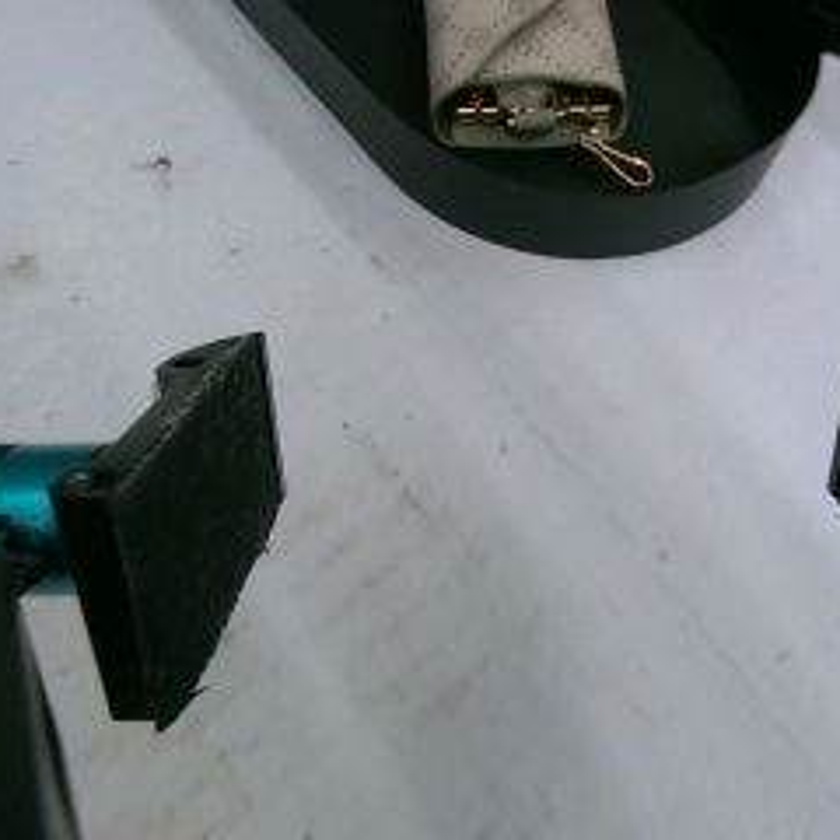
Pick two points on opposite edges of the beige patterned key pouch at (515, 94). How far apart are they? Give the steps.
Actual size ≈ 5.9 cm
Edges: (432, 94), (624, 94)
Apparent size = 624 - 432 = 192 px
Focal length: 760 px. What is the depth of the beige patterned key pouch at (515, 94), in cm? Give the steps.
Distance = focal length * actual size / apparent size = 760 * 5.9 / 192 = 23.4 cm
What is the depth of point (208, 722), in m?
0.169
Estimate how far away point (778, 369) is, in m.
0.221
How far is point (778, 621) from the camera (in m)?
0.191
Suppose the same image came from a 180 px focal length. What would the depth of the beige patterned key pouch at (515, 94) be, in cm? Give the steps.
Distance = focal length * actual size / apparent size = 180 * 5.9 / 192 = 5.5 cm
